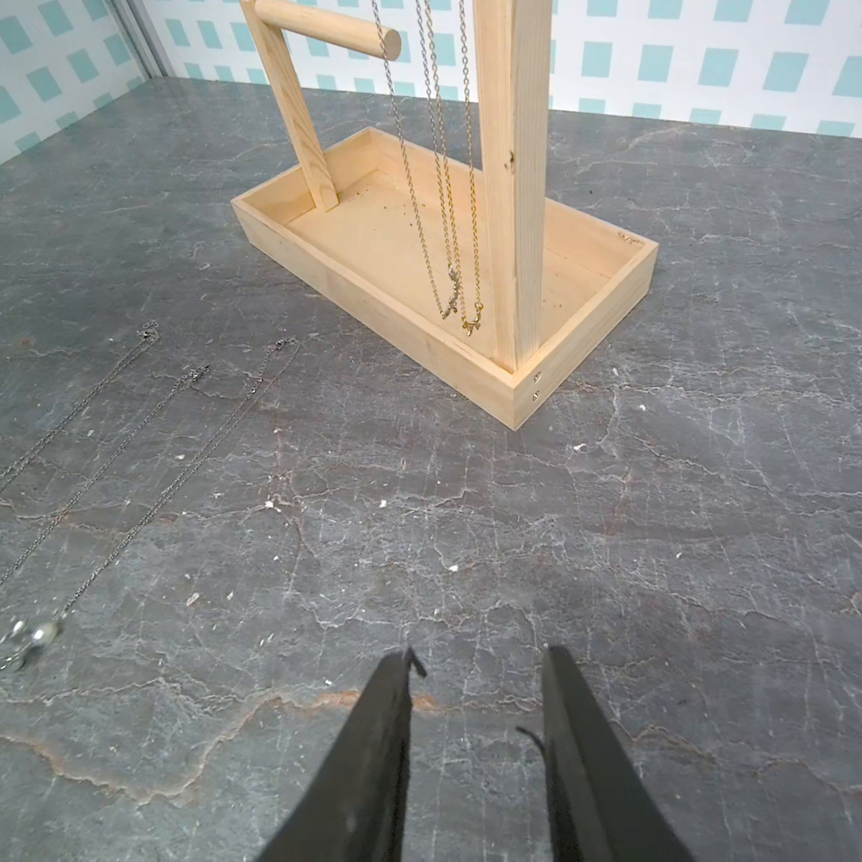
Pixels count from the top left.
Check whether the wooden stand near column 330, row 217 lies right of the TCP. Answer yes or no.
No.
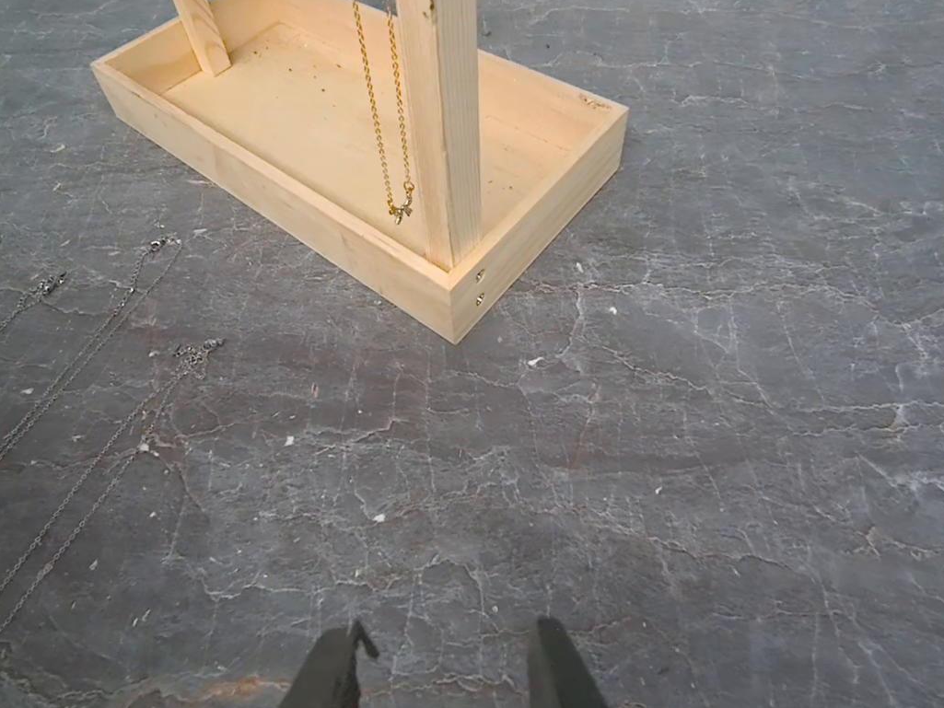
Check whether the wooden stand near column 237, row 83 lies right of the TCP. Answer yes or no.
No.
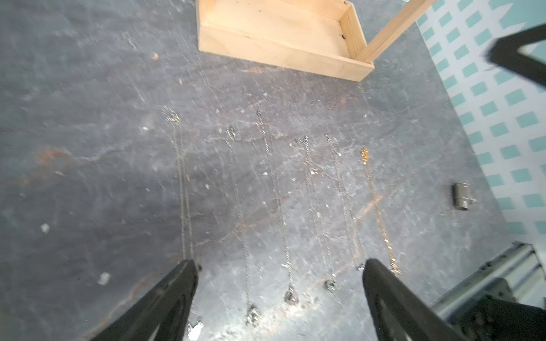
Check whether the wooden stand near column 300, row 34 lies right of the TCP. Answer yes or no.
Yes.
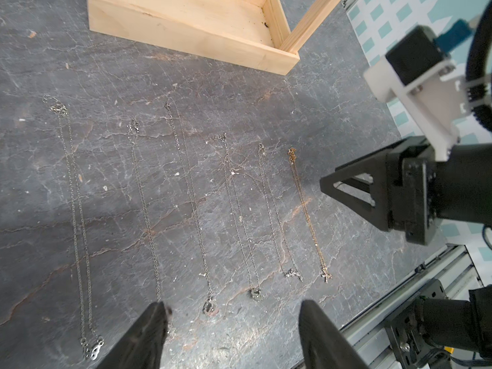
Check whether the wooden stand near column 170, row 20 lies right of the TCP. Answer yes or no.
No.
